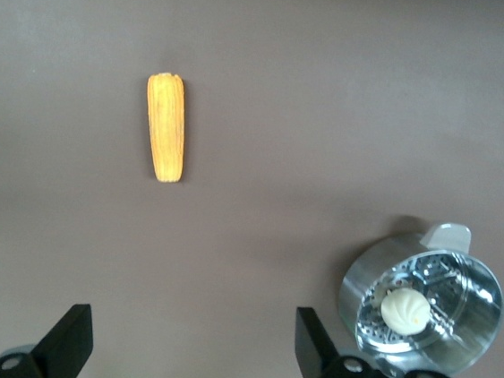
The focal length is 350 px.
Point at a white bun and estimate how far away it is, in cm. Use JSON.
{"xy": [405, 311], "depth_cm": 57.7}
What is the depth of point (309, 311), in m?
0.142
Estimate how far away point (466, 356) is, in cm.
57.5
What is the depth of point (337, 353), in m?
0.115
